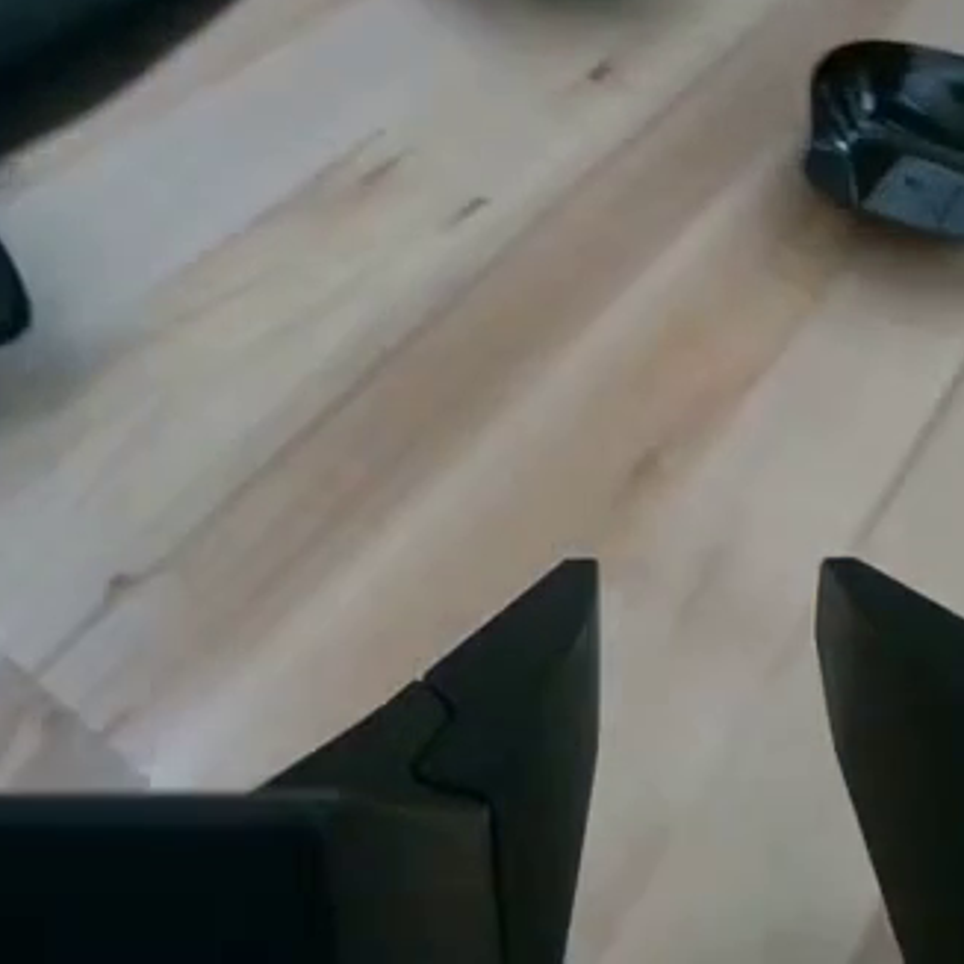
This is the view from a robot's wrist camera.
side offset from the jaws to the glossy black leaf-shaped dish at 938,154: 3 in to the right
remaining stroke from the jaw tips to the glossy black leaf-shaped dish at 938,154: 8 in
